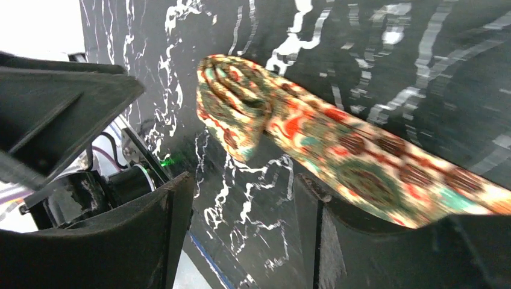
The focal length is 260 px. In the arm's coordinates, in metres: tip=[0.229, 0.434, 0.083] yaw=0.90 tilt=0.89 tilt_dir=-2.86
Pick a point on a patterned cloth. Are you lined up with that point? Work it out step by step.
Patterned cloth: pixel (399, 183)
Where the gripper would land if lowered vertically: (295, 151)
Error right in the image ~ 0.068 m
Error up in the image ~ 0.003 m
Image right, in the arm's axes = (cos(yaw), sin(yaw)) = (cos(0.90), sin(0.90)) = (0.622, 0.783)
Image up, in the arm's axes = (-sin(yaw), cos(yaw)) = (-0.783, 0.622)
Move = error right * image right + error up * image up = 0.068 * (0.622, 0.783) + 0.003 * (-0.783, 0.622) = (0.040, 0.055) m
Target = tip + move = (0.229, 0.434) + (0.040, 0.055) = (0.269, 0.489) m
Length of the move = sqrt(0.040**2 + 0.055**2) = 0.068 m
Lined up (within 0.02 m)? 0.068 >= 0.02, so no
